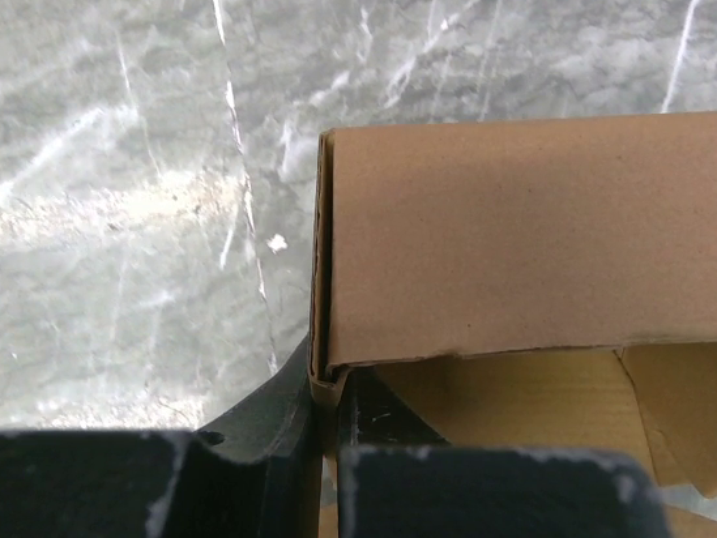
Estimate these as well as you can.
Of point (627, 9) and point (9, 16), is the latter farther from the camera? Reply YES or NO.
NO
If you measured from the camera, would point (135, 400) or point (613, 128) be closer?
Point (613, 128) is closer to the camera.
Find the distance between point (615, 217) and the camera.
9.9 cm from the camera.
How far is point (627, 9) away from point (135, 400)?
I'd say 24.7 cm.
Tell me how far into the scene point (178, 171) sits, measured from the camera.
Somewhere near 18.8 cm.
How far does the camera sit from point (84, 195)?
Around 18.4 cm.
